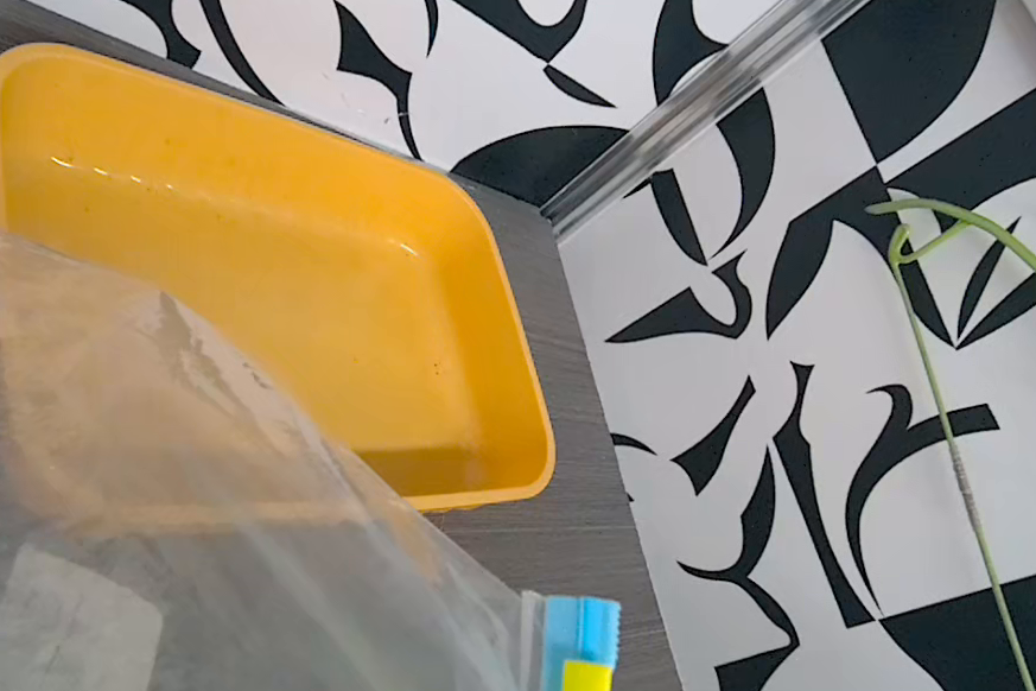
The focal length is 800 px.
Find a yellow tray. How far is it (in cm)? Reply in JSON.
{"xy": [300, 235], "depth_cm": 56.8}
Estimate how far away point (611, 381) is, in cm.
84.3
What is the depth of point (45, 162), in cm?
44.9
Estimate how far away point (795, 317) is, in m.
0.707
